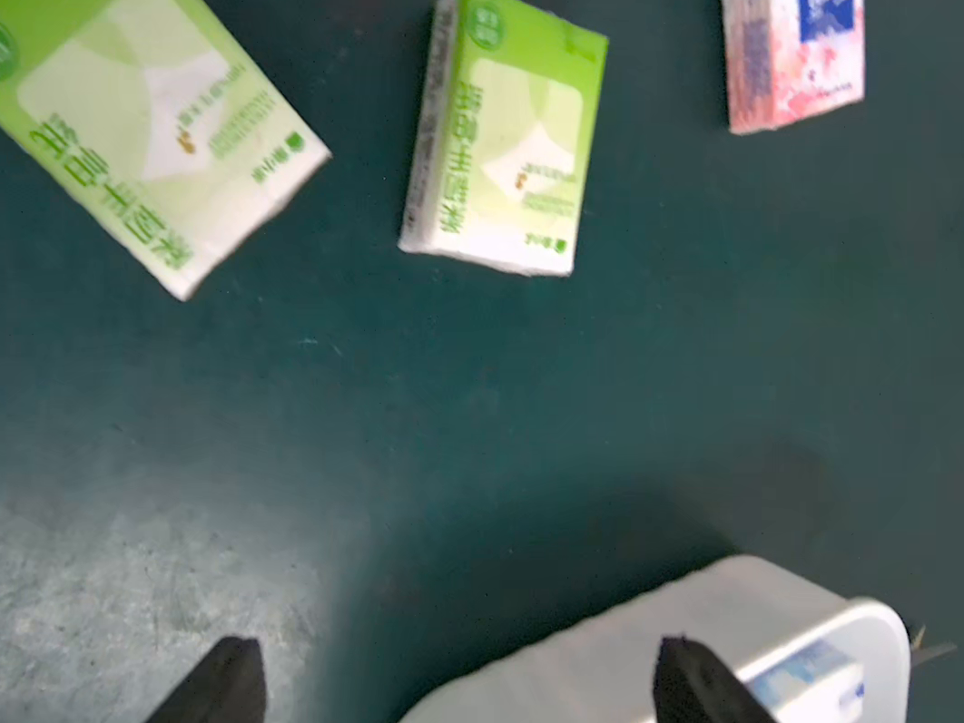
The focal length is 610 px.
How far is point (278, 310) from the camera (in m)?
0.186
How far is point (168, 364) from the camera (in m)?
0.176
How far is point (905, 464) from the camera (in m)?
0.344
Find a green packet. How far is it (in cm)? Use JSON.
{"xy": [81, 41], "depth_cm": 13.1}
